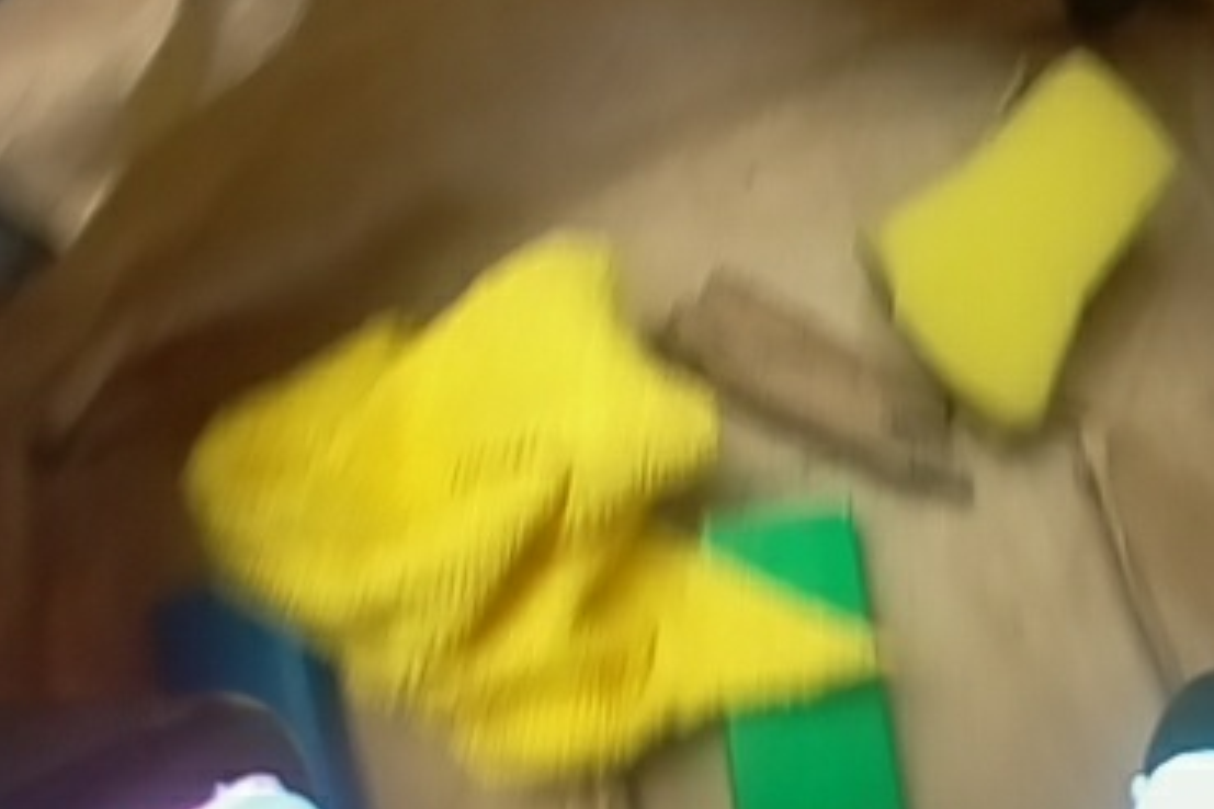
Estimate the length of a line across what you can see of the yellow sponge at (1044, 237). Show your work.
Actual size: about 5.7 cm
Edges: (925, 357), (1157, 125)
Size in pixels = sqrt((1157 - 925)^2 + (357 - 125)^2) = 328 px
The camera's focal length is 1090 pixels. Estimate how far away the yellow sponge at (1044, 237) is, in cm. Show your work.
Depth = focal length * actual size / size in pixels = 1090 * 5.7 / 328 = 18.9 cm
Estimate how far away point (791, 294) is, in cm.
22.5
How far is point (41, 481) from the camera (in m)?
0.210
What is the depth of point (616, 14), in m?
0.217
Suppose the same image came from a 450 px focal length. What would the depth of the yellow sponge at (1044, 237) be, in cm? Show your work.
Depth = focal length * actual size / size in pixels = 450 * 5.7 / 328 = 7.8 cm
